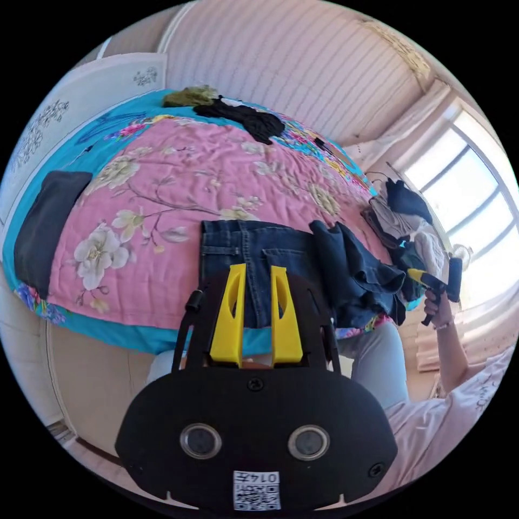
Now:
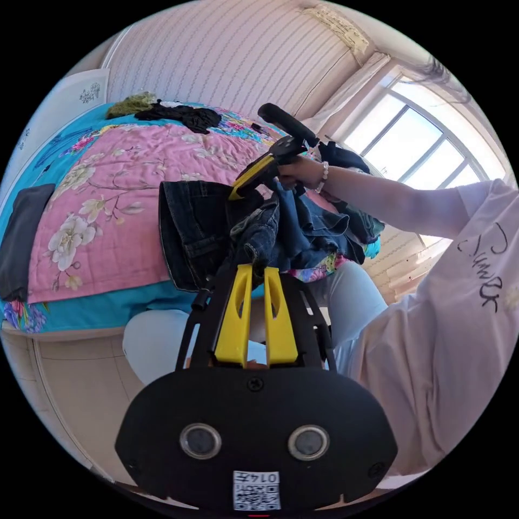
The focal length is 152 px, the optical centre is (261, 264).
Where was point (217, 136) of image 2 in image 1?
[279, 149]
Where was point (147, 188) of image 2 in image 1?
[195, 209]
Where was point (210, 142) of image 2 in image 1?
[272, 155]
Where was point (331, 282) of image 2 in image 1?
[365, 342]
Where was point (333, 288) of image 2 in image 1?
[365, 351]
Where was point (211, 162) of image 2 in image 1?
[271, 183]
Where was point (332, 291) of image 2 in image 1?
[363, 354]
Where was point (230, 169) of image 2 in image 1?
[291, 195]
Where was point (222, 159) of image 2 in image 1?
[283, 179]
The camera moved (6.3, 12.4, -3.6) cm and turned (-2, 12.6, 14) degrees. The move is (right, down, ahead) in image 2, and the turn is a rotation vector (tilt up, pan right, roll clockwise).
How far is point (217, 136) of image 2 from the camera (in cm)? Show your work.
Match in image 1: (279, 149)
Lens distortion: too large to triangulate
Depth ≈ 69.3 cm
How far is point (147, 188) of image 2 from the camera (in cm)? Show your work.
Match in image 1: (195, 209)
Lens distortion: too large to triangulate
Depth ≈ 33.3 cm
